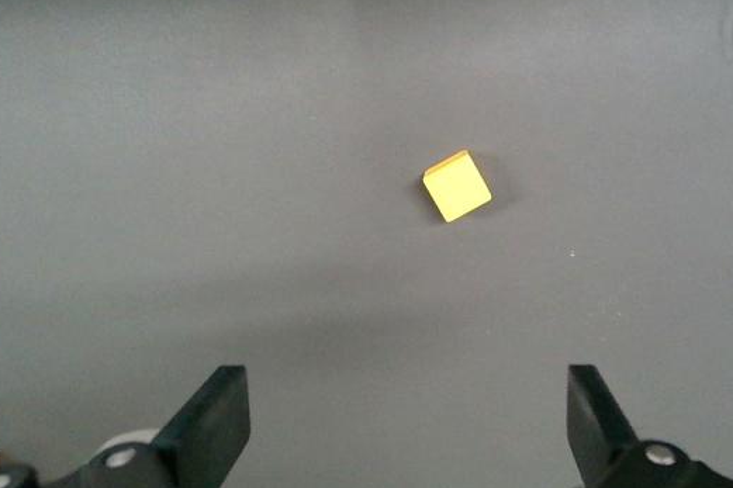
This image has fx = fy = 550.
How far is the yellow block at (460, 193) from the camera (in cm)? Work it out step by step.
Real span: about 5.3 cm
Edge pixels: (443, 162), (470, 210)
Span in the image = sqrt((470 - 443)^2 + (210 - 162)^2) = 55 px
Depth = focal length * real span / span in the image = 550 * 5.3 / 55 = 53.0 cm
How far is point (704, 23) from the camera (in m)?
0.54
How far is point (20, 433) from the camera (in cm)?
63.4
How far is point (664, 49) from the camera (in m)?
0.55
